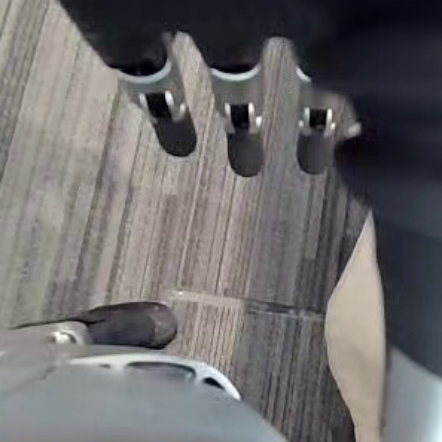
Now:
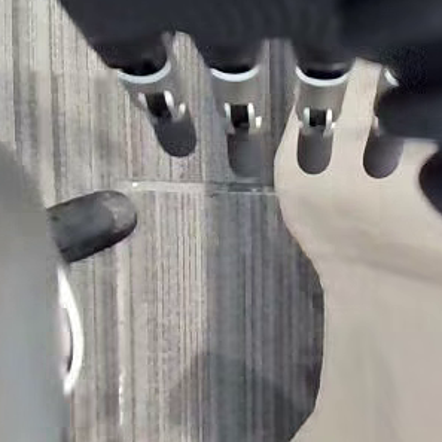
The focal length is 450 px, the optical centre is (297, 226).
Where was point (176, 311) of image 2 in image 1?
hidden
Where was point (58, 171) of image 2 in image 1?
[113, 273]
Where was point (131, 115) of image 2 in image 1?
[190, 228]
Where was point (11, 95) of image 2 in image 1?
[87, 200]
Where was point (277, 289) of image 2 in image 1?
[299, 417]
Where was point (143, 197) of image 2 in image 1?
[186, 307]
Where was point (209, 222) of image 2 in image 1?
[243, 339]
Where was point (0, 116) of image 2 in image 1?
[73, 217]
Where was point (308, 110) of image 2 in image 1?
on the gripper
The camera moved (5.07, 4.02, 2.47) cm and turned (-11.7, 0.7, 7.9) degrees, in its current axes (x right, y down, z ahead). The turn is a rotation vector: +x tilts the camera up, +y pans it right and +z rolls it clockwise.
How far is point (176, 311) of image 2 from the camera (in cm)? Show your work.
Match in image 1: hidden, so can't triangulate
Estimated depth ≈ 59.6 cm
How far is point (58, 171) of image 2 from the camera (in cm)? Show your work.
Match in image 1: (113, 273)
Lens distortion: small
With the camera's turn undone = (113, 273) rotated by (11.7, -0.7, -7.9) degrees = (110, 206)
Disparity in x = 110 - 58 = 52 px
Pixels from centre = 110 - 297 = -187 px
Depth = (focal length * move right - pixels from centre * move ahead) / disparity = (450 * 5.07 - (-187) * 2.47) / 52 = (2281.5 - (-461.89)) / 52 = 2743.39 / 52 = 52.8 cm
